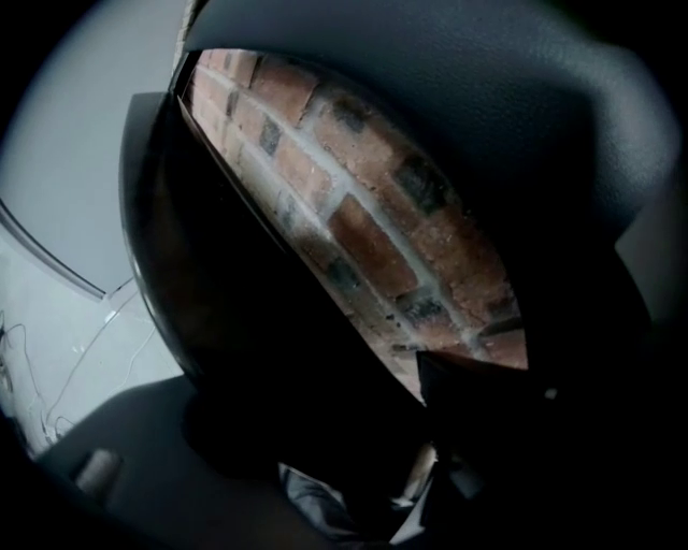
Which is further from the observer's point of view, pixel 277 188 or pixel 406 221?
pixel 277 188

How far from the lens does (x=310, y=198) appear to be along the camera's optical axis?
0.158 meters

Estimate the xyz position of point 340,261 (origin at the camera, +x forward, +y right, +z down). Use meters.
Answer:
(0.182, -0.009, -0.014)

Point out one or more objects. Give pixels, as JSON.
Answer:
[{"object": "dark seat panel", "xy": [214, 301]}]

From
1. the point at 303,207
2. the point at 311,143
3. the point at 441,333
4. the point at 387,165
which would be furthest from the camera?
the point at 303,207

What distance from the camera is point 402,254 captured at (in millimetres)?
131

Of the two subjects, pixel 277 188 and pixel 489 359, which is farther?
pixel 277 188

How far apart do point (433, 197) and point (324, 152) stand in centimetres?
9.8

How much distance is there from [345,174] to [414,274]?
102 millimetres

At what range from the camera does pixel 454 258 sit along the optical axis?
10.7cm

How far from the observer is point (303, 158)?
13.5 cm

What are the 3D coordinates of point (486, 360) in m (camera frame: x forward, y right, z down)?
(0.128, 0.146, 0.091)

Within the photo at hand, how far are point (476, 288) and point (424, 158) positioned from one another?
0.332 ft

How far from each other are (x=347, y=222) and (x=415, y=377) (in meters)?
0.245

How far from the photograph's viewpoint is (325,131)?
109 millimetres

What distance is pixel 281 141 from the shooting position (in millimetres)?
137

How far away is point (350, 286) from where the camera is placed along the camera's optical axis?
0.193 metres

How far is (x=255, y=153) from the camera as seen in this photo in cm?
16.8
